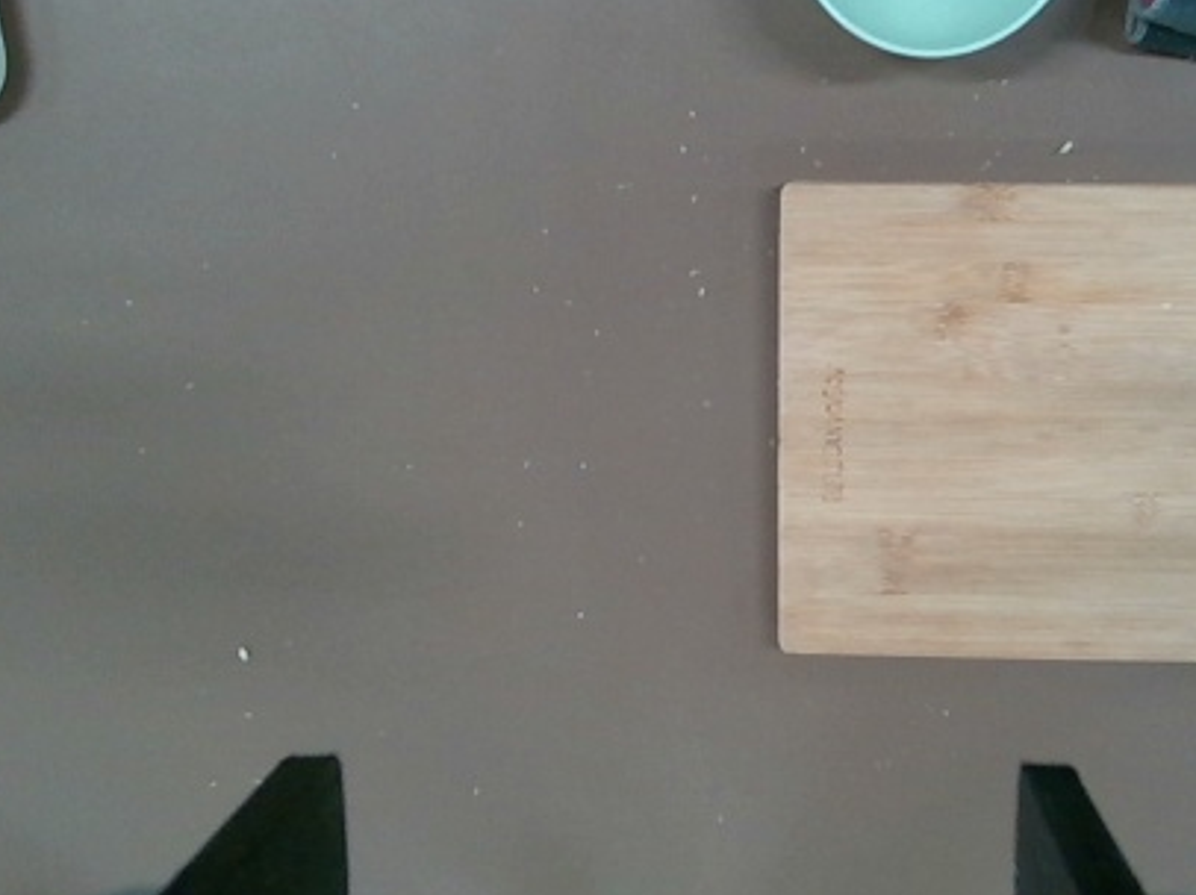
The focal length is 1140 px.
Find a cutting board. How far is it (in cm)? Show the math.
Position in the image: (1056, 416)
Opposite edges: (1132, 662), (1139, 185)
Size in the image = sqrt((1139 - 1132)^2 + (662 - 185)^2) = 477 px
Actual size ≈ 24.0 cm
Distance = focal length * actual size / size in the image = 1140 * 24.0 / 477 = 57.4 cm
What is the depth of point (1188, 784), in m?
0.60
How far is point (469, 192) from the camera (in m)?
0.55
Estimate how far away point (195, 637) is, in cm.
61.4
